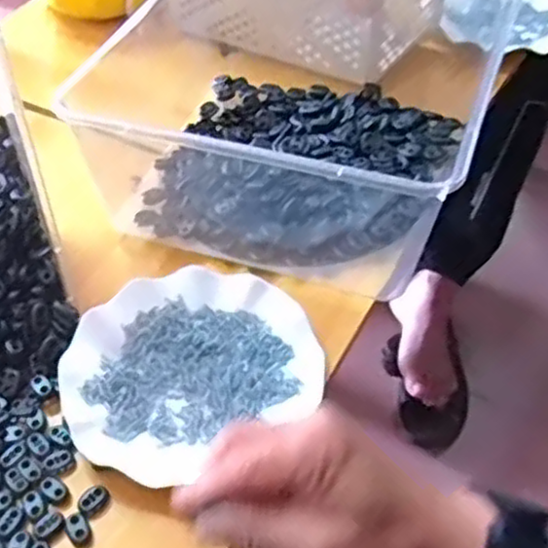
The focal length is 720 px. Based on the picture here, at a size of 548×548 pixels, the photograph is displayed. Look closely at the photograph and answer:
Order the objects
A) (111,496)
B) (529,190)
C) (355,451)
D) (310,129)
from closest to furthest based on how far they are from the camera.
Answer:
(355,451) < (111,496) < (310,129) < (529,190)

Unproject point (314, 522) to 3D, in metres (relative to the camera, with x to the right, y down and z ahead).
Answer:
(0.018, 0.116, 0.338)

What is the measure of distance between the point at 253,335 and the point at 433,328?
0.626 meters

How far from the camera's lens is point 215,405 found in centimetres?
51.3

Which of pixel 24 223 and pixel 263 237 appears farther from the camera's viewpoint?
pixel 263 237

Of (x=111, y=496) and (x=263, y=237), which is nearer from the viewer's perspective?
(x=111, y=496)

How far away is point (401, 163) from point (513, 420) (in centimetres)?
59.2

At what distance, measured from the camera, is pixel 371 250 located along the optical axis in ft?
2.038

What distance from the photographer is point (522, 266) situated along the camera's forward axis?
136.5 cm

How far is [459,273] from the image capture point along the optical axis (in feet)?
3.731

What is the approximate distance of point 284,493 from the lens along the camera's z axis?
34.1 centimetres

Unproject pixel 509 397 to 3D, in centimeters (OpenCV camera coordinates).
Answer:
(34.8, 18.7, 113.4)

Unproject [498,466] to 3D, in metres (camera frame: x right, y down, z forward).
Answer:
(0.317, 0.277, 1.079)

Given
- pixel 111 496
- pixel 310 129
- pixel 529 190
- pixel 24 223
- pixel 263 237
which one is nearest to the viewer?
pixel 111 496

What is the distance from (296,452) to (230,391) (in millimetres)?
179

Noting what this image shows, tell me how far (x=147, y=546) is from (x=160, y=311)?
18.1 cm

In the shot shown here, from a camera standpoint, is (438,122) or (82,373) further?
(438,122)

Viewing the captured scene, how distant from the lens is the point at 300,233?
0.611 meters

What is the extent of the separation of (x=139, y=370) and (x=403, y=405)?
62.0 cm

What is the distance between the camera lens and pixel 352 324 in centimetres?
57.3

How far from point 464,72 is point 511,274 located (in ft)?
1.981

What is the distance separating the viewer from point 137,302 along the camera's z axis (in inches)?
22.18

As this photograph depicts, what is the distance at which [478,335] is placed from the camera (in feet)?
3.790
